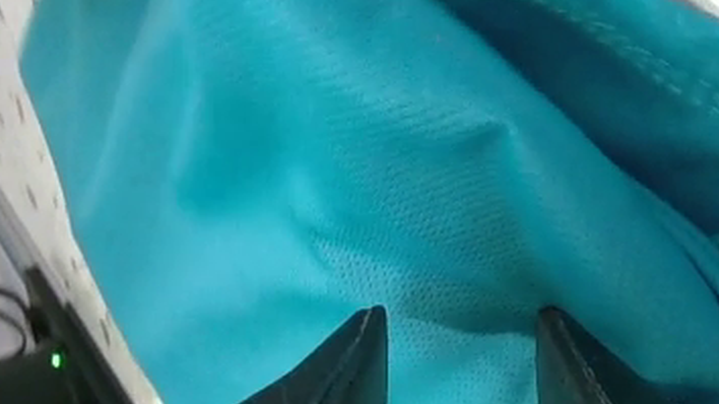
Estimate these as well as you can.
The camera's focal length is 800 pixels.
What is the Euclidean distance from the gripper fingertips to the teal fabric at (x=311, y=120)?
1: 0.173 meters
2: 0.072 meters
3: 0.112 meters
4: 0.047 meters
4: 0.047 meters
